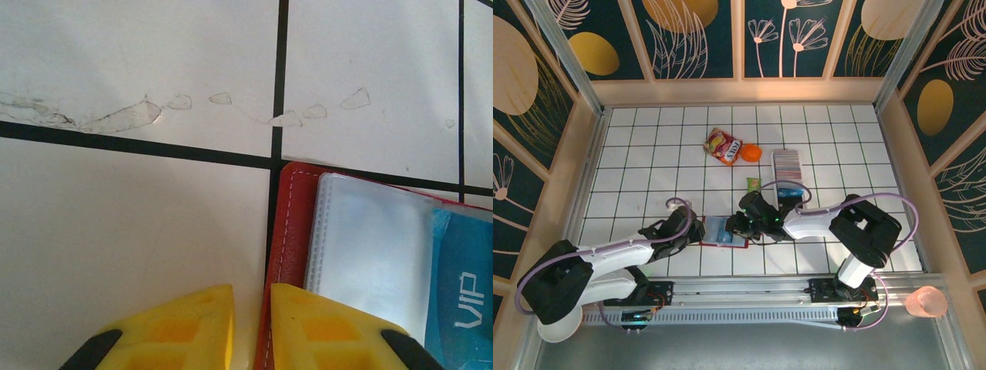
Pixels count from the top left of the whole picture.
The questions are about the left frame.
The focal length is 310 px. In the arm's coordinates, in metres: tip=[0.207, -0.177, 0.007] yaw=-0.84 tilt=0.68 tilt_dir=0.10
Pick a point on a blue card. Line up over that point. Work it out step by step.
Blue card: at (462, 285)
Going straight down, the gripper lands at: (246, 295)
Gap right in the picture ≈ 0.089 m
Gap up in the picture ≈ -0.003 m
Picture right, in the arm's axes = (cos(yaw), sin(yaw)) = (cos(-0.84), sin(-0.84)) = (0.667, -0.745)
Picture up, in the arm's axes = (-sin(yaw), cos(yaw)) = (0.745, 0.667)
Move = gap right * picture right + gap up * picture up = 0.089 * (0.667, -0.745) + (-0.003) * (0.745, 0.667) = (0.057, -0.068) m
New position = tip + move = (0.207, -0.177) + (0.057, -0.068) = (0.264, -0.245) m
Length of the move = sqrt(0.057^2 + (-0.068)^2) = 0.089 m
Lined up to begin with (within 0.02 m)? 0.089 >= 0.02, so no
